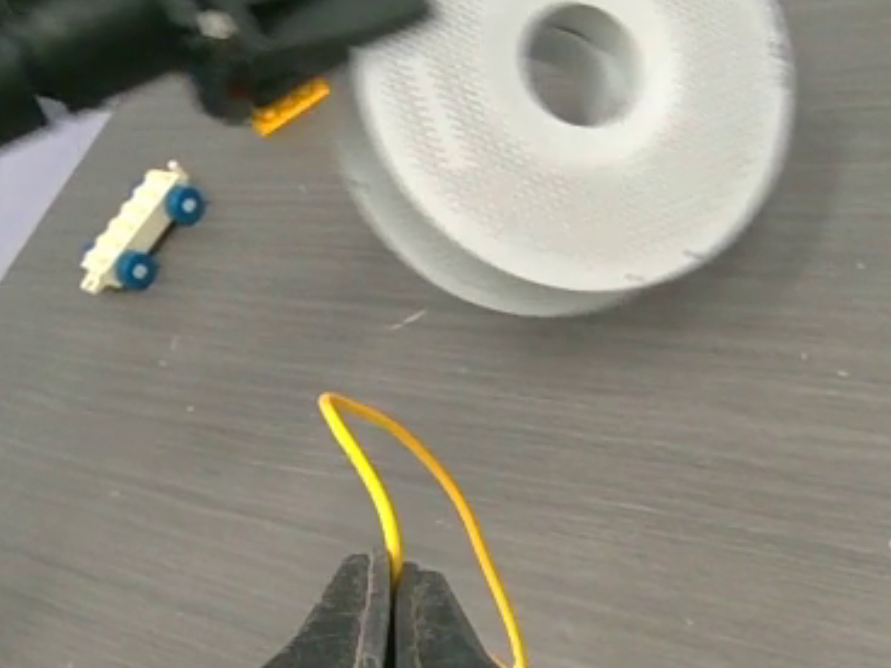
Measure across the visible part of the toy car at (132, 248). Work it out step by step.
True size ≈ 10.6 cm
Endpoints: (98, 291), (188, 180)
Size in pixels = sqrt((188 - 98)^2 + (291 - 180)^2) = 143 px
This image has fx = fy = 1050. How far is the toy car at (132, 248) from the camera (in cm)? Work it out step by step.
Distance from the camera = focal length * true size / size in pixels = 1050 * 10.6 / 143 = 77.8 cm
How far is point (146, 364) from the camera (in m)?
0.730
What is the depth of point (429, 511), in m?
0.557
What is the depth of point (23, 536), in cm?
69.9
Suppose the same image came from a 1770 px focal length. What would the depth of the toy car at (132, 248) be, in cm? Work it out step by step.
Distance from the camera = focal length * true size / size in pixels = 1770 * 10.6 / 143 = 131.2 cm
